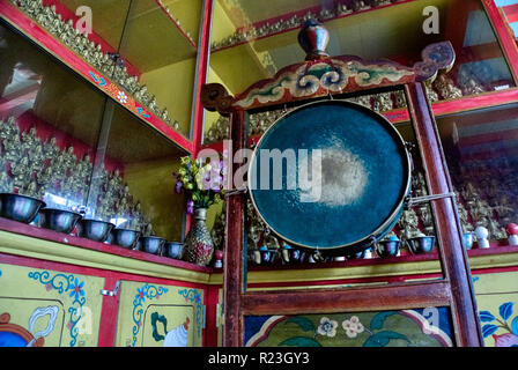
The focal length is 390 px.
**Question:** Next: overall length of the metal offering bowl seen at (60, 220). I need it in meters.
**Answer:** 0.11

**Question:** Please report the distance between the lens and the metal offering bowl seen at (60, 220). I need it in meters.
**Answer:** 1.19

